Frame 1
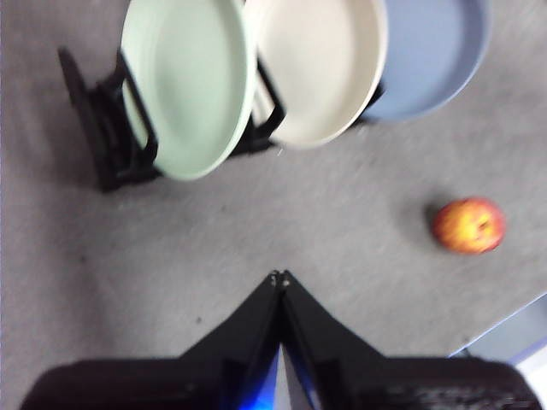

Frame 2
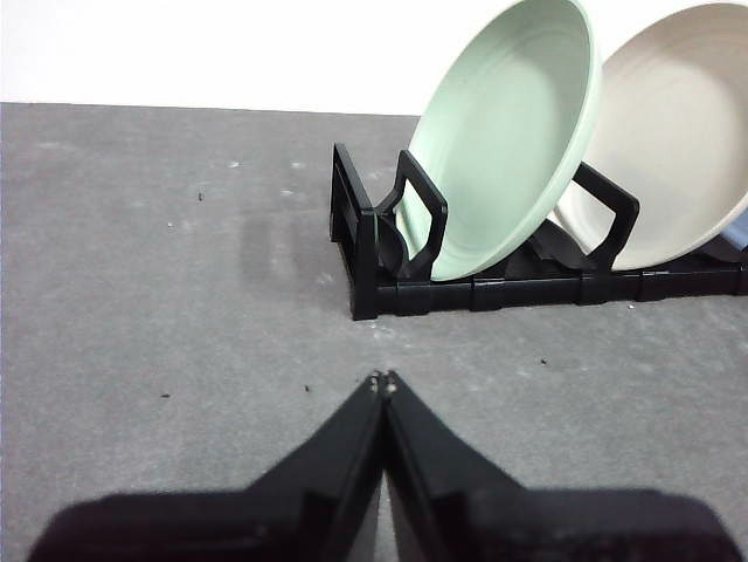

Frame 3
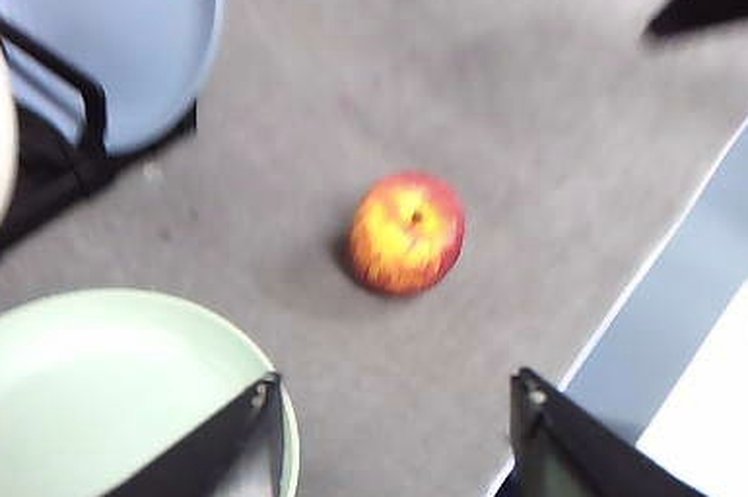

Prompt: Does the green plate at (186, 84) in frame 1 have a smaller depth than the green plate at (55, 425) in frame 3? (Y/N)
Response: Y

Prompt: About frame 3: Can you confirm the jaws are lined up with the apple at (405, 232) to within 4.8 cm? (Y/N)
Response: N

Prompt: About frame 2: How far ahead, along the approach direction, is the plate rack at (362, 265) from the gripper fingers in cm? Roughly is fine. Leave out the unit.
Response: 21

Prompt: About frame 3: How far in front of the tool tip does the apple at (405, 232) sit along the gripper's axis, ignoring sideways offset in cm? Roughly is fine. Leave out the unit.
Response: 38

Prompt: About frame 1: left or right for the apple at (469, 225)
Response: right

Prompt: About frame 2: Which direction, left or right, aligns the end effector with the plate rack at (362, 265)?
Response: left

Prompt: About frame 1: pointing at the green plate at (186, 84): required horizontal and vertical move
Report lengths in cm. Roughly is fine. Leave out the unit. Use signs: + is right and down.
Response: -9, -5

